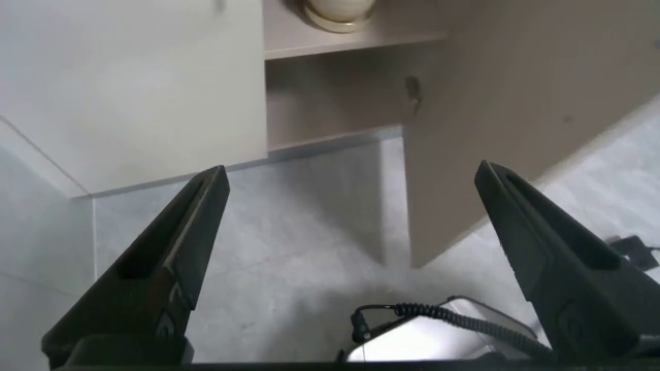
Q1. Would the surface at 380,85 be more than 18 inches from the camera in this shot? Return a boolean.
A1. True

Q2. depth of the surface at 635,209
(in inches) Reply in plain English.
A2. Roughly 40.5 inches.

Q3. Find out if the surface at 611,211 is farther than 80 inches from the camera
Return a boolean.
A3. False

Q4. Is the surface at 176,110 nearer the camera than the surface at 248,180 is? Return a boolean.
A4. True

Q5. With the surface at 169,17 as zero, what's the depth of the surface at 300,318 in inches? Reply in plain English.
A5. About 12.5 inches further away.

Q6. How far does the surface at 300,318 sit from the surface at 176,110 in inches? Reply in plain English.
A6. About 20.0 inches.

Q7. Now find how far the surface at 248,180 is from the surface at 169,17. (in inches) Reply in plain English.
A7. ~19.6 inches

